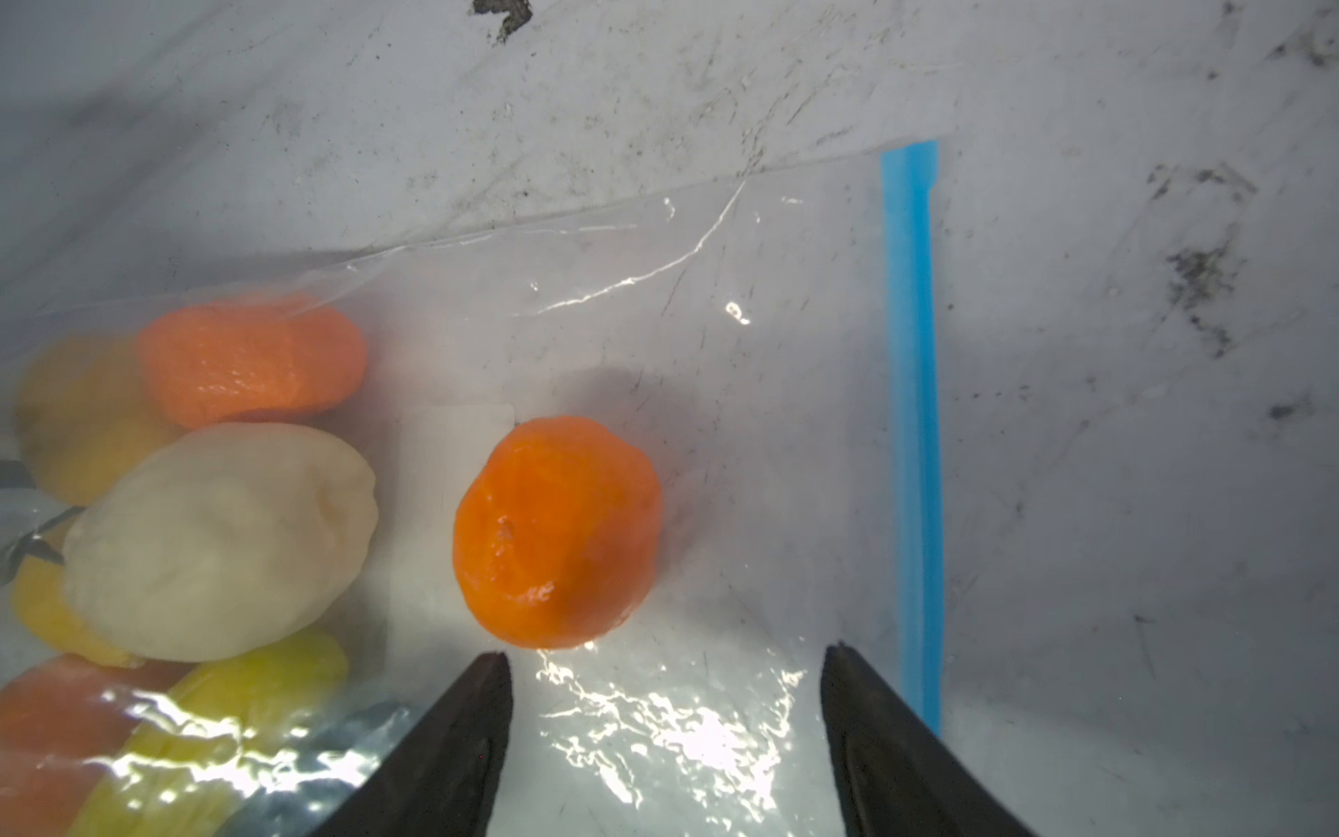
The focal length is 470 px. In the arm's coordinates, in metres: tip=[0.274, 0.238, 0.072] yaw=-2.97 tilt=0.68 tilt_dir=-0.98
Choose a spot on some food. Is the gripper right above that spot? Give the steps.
Food: pixel (220, 547)
Going straight down, the gripper lands at: (712, 603)
Offset right in the picture ≈ -0.135 m
Offset up in the picture ≈ 0.017 m
Picture right, in the arm's axes = (cos(yaw), sin(yaw)) = (cos(-2.97), sin(-2.97)) = (-0.985, -0.171)
Picture up, in the arm's axes = (-sin(yaw), cos(yaw)) = (0.171, -0.985)
Move = offset right × picture right + offset up × picture up = -0.135 × (-0.985, -0.171) + 0.017 × (0.171, -0.985) = (0.136, 0.006) m
Goal = tip + move = (0.274, 0.238) + (0.136, 0.006) = (0.410, 0.244) m
Distance to move = √(0.136² + 0.006²) = 0.136 m
Lined up (within 0.02 m)? 0.136 ≥ 0.02, so no
